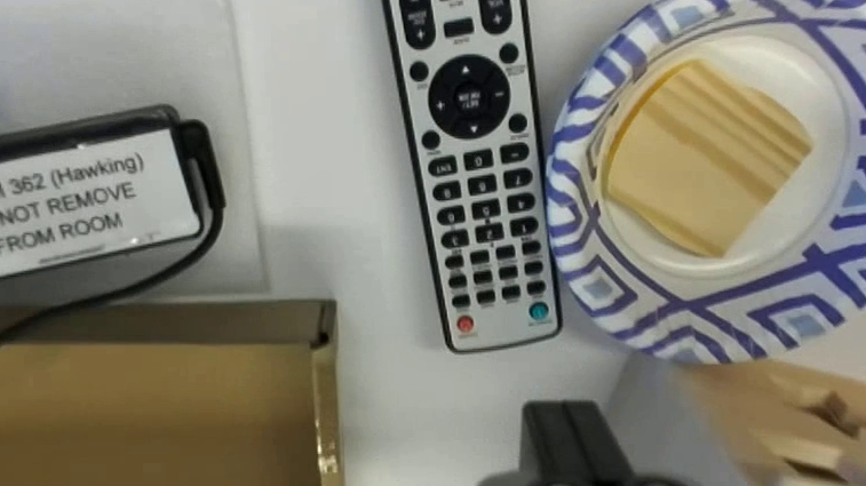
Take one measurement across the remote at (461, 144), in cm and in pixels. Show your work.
Physical size ≈ 5.0 cm
Edges: (411, 154), (537, 131)
Size in pixels = √((537 - 411)² + (154 - 131)²) = 128 px
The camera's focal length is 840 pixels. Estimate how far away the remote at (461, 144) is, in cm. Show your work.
Distance from the camera = focal length × physical size / size in pixels = 840 × 5.0 / 128 = 32.8 cm
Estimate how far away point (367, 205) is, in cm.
35.2
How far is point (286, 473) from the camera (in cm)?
40.5
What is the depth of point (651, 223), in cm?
35.6
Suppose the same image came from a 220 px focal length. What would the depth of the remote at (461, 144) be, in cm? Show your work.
Distance from the camera = focal length × physical size / size in pixels = 220 × 5.0 / 128 = 8.6 cm
